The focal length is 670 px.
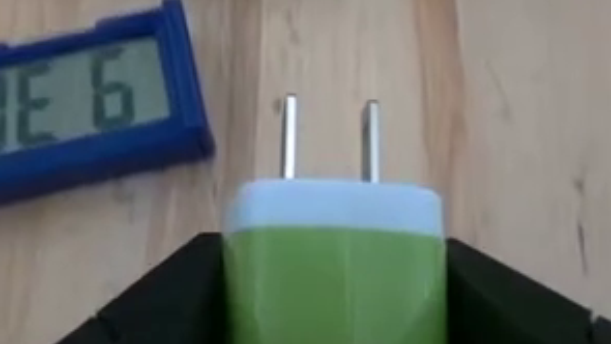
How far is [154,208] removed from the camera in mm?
134

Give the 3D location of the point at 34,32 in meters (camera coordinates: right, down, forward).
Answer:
(-0.061, -0.031, 0.143)

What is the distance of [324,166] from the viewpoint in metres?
0.134

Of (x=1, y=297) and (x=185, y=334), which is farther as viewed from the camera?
(x=1, y=297)

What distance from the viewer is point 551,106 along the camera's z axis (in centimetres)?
13.9

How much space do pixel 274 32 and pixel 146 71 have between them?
29 mm

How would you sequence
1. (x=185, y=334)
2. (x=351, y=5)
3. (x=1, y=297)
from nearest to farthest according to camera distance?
(x=185, y=334), (x=1, y=297), (x=351, y=5)

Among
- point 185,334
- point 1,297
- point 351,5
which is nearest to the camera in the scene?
point 185,334

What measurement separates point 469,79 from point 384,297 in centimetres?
6.8

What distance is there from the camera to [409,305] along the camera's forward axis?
88 mm

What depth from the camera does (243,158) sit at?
0.135 meters

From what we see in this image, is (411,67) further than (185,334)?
Yes

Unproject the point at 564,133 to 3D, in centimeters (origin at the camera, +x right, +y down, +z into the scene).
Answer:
(5.2, -0.8, 13.7)

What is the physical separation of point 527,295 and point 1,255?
9.7cm

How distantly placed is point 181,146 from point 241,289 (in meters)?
0.051

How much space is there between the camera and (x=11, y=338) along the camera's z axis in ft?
0.397

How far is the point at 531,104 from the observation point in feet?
0.457

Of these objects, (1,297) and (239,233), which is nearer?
(239,233)

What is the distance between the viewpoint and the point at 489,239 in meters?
0.130

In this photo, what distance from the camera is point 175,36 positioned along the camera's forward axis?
13.6cm

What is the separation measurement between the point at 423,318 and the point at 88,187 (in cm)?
7.8

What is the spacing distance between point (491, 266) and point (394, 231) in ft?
0.047

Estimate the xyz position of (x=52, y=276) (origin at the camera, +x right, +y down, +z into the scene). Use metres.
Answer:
(-0.049, 0.020, 0.126)
